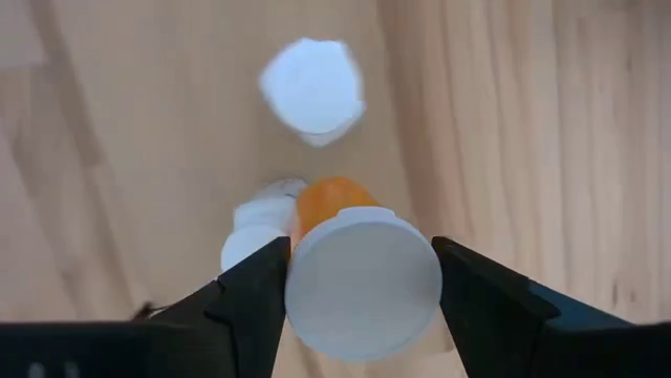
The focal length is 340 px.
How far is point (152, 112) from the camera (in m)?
0.218
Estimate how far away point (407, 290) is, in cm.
9.1
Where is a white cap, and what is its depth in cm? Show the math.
Location: (364, 279)
Edge pixels: (286, 283), (441, 283)
Size in the image = 441 − 286 = 155 px
Physical size ≈ 4.2 cm
Distance = focal length × physical size / size in the image = 340 × 4.2 / 155 = 9.2 cm
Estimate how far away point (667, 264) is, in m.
0.337
